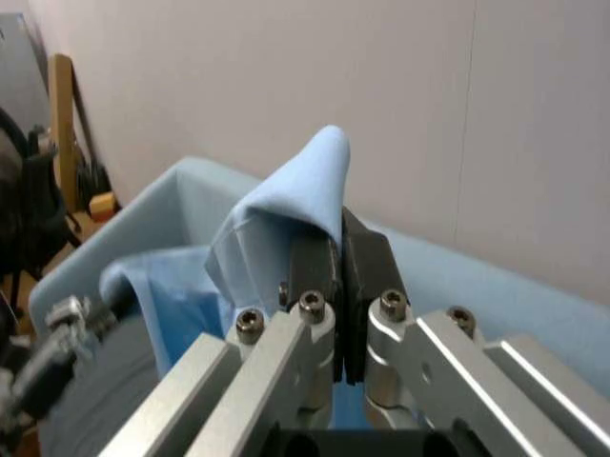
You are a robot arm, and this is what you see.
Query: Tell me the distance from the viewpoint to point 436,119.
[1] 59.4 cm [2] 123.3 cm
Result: 1
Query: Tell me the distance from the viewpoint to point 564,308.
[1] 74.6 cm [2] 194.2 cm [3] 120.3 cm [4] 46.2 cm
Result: 4
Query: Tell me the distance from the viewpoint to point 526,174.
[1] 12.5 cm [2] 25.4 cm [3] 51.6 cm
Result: 3
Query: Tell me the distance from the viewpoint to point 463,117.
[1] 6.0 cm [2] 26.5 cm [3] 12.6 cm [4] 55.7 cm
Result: 4
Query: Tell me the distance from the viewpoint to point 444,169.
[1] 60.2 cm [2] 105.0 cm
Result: 1
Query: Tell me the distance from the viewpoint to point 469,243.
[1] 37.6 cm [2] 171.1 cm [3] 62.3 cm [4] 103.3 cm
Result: 3
